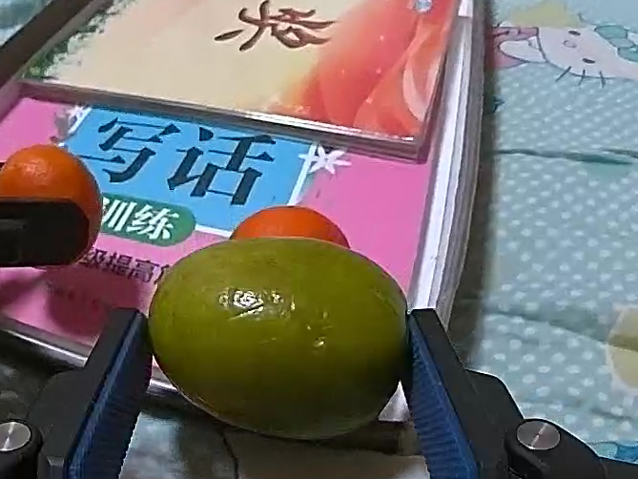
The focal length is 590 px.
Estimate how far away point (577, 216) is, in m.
0.195
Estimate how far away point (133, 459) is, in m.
0.135
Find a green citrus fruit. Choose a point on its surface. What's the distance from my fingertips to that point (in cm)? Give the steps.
Where the fingertips would meet: at (284, 332), depth ≈ 12.9 cm
Green citrus fruit: at (282, 336), depth ≈ 10.3 cm
Ahead = object depth − fingertip depth = 10.3 − 12.9 = -2.6 cm
Right of the fingertips ≈ -0.1 cm
Down from the fingertips ≈ -0.7 cm
Total distance = √(ahead² + right² + down²) = √((-2.6)² + (-0.1)² + (-0.7)²) = 2.7 cm
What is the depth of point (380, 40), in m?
0.278
